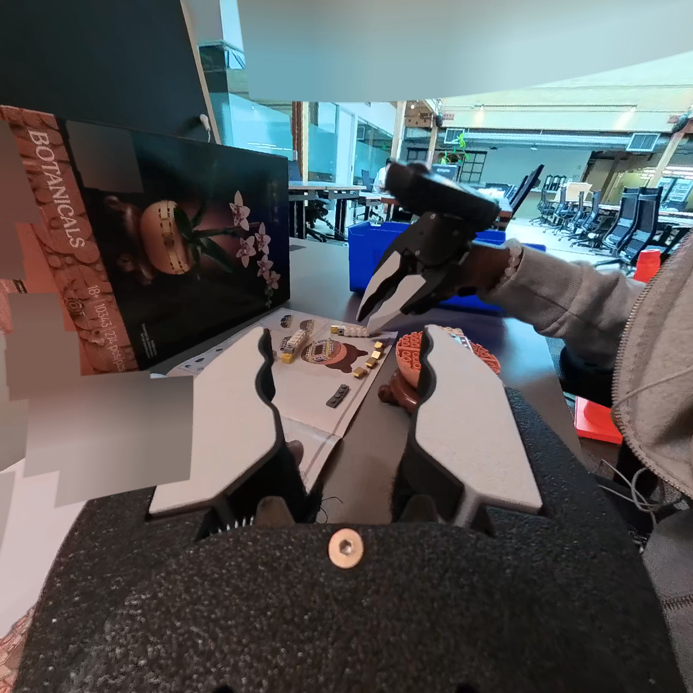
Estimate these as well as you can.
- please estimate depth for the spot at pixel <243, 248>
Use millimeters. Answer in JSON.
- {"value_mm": 338}
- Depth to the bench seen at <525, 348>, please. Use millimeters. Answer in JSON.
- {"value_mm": 375}
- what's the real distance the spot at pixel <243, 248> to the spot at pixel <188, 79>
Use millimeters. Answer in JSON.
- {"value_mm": 248}
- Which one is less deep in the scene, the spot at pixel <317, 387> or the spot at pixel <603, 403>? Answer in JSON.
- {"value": "spot at pixel <317, 387>"}
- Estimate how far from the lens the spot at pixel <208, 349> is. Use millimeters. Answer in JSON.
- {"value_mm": 313}
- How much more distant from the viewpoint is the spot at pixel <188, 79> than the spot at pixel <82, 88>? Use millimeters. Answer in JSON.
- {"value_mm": 96}
